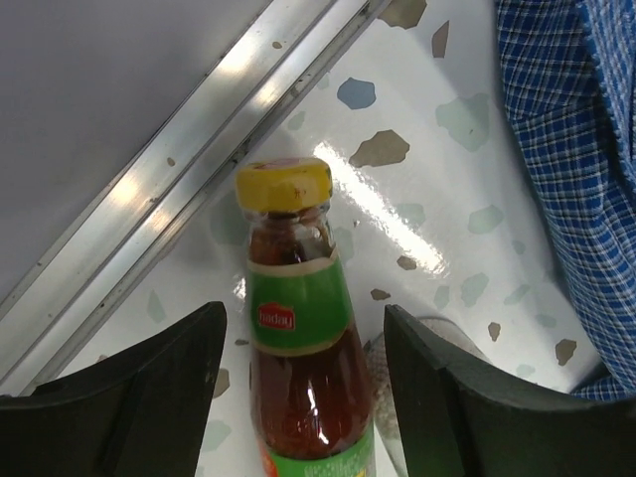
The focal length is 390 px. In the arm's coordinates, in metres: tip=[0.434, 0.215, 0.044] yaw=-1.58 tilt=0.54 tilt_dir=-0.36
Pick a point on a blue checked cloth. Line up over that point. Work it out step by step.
Blue checked cloth: at (566, 50)
Going straight down, the gripper lands at: (302, 305)
Offset right in the image ≈ 0.086 m
Offset up in the image ≈ 0.091 m
Image right, in the arm's axes = (cos(yaw), sin(yaw)) = (cos(-1.58), sin(-1.58)) = (-0.009, -1.000)
Image up, in the arm's axes = (-sin(yaw), cos(yaw)) = (1.000, -0.009)
Move = offset right × image right + offset up × image up = 0.086 × (-0.009, -1.000) + 0.091 × (1.000, -0.009) = (0.090, -0.087) m
Target = tip + move = (0.434, 0.215) + (0.090, -0.087) = (0.524, 0.128) m
Distance to move = √(0.090² + (-0.087)²) = 0.125 m
Lined up before moving (within 0.02 m)? 0.125 ≥ 0.02, so no
